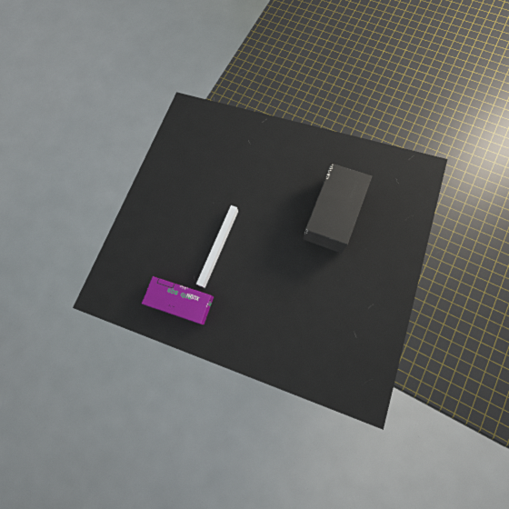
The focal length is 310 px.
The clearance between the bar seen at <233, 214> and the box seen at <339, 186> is 95mm.
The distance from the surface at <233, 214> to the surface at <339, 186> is 138mm.
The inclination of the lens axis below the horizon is 74 deg.
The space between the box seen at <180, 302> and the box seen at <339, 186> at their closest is 137mm.
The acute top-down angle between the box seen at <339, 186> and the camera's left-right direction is 67 deg.
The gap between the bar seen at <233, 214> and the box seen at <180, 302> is 7mm.
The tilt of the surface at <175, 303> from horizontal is 0 deg.
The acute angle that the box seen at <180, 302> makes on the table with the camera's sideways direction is 18 deg.
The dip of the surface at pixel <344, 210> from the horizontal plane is 0 deg.
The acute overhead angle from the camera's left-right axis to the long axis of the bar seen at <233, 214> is 68 deg.
